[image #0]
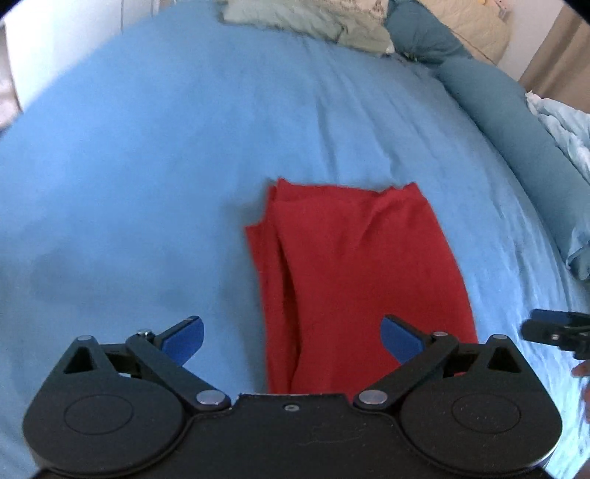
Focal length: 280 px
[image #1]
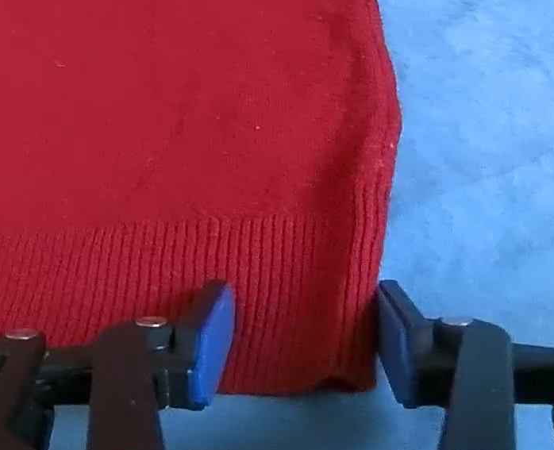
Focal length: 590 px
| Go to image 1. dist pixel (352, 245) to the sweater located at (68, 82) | 5 inches |
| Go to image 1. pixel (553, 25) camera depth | 8 inches |
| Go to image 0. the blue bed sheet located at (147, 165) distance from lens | 10 inches |
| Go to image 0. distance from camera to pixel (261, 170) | 12 inches |
